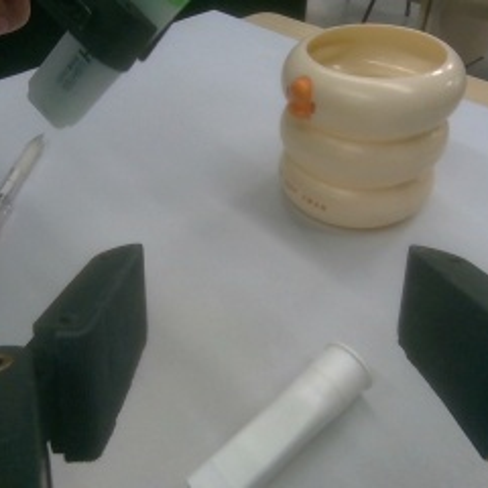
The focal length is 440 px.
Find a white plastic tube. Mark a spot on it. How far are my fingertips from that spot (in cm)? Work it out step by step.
Where the fingertips would meet: pixel (268, 278), depth ~ 11.2 cm
White plastic tube: pixel (330, 383), depth ~ 18.8 cm
Forward = object depth - fingertip depth = 18.8 - 11.2 = 7.6 cm
Right of the fingertips ~ 3.3 cm
Down from the fingertips ~ 5.1 cm
Distance = sqrt(forward**2 + right**2 + down**2) = sqrt(7.6**2 + 3.3**2 + 5.1**2) = 9.7 cm
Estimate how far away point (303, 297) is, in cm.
25.0
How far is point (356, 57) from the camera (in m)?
0.284
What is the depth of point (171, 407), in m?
0.208
